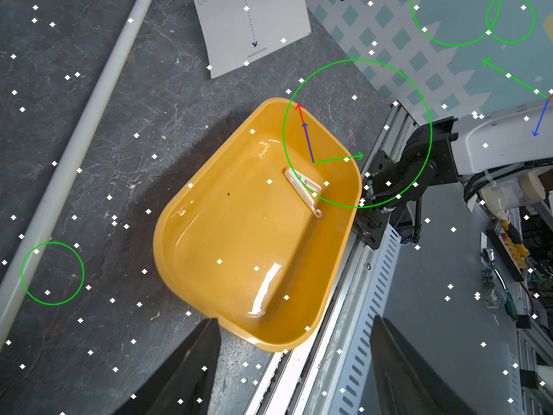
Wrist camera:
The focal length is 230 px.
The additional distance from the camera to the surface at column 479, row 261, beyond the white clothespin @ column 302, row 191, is 7 inches.
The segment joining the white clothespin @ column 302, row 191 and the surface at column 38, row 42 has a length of 12 inches.
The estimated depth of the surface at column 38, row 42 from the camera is 10 inches.
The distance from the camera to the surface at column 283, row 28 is 12 inches.
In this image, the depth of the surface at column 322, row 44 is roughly 19 inches.
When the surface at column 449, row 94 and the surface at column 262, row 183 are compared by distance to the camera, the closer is the surface at column 262, row 183.
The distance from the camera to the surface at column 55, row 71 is 10 inches.
